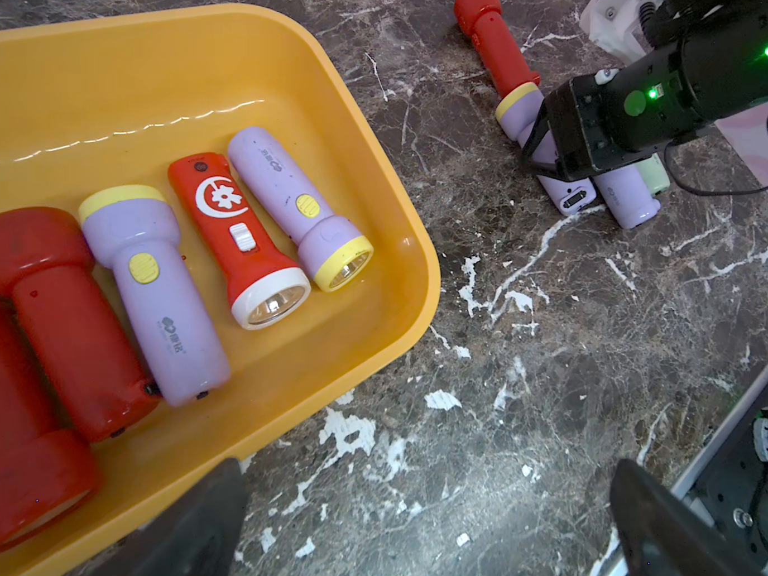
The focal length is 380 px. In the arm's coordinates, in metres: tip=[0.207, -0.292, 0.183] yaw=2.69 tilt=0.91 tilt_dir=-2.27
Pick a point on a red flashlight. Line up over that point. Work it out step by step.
Red flashlight: pixel (30, 250)
Spot straight below the gripper: (348, 452)
Error right in the picture ≈ -0.176 m
Error up in the picture ≈ 0.092 m
Picture right, in the arm's axes = (cos(yaw), sin(yaw)) = (cos(2.69), sin(2.69)) = (-0.900, 0.436)
Picture up, in the arm's axes = (-sin(yaw), cos(yaw)) = (-0.436, -0.900)
Move = error right · picture right + error up · picture up = -0.176 · (-0.900, 0.436) + 0.092 · (-0.436, -0.900) = (0.118, -0.160) m
Goal = tip + move = (0.207, -0.292) + (0.118, -0.160) = (0.325, -0.452) m
Length of the move = √(0.118² + (-0.160)²) = 0.199 m
Lined up before the move (within 0.02 m)? 0.199 ≥ 0.02, so no
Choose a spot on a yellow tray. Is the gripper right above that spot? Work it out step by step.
Yellow tray: pixel (60, 111)
Spot straight below the gripper: (348, 452)
Error right in the picture ≈ -0.199 m
Error up in the picture ≈ 0.187 m
Picture right, in the arm's axes = (cos(yaw), sin(yaw)) = (cos(2.69), sin(2.69)) = (-0.900, 0.436)
Picture up, in the arm's axes = (-sin(yaw), cos(yaw)) = (-0.436, -0.900)
Move = error right · picture right + error up · picture up = -0.199 · (-0.900, 0.436) + 0.187 · (-0.436, -0.900) = (0.098, -0.255) m
Goal = tip + move = (0.207, -0.292) + (0.098, -0.255) = (0.305, -0.547) m
Length of the move = √(0.098² + (-0.255)²) = 0.273 m
Lined up (within 0.02 m)? 0.273 ≥ 0.02, so no
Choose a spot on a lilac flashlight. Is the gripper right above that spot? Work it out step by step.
Lilac flashlight: pixel (131, 230)
Spot straight below the gripper: (348, 452)
Error right in the picture ≈ -0.135 m
Error up in the picture ≈ 0.109 m
Picture right, in the arm's axes = (cos(yaw), sin(yaw)) = (cos(2.69), sin(2.69)) = (-0.900, 0.436)
Picture up, in the arm's axes = (-sin(yaw), cos(yaw)) = (-0.436, -0.900)
Move = error right · picture right + error up · picture up = -0.135 · (-0.900, 0.436) + 0.109 · (-0.436, -0.900) = (0.074, -0.157) m
Goal = tip + move = (0.207, -0.292) + (0.074, -0.157) = (0.281, -0.449) m
Length of the move = √(0.074² + (-0.157)²) = 0.174 m
Lined up (within 0.02 m)? 0.174 ≥ 0.02, so no
